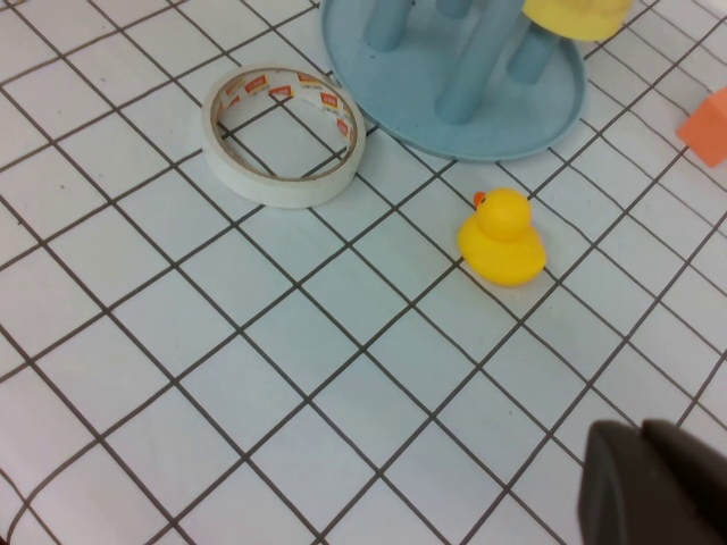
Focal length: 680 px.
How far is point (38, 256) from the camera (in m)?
0.329
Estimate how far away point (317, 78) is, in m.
0.402
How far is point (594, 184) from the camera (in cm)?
43.4
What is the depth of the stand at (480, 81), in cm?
46.4
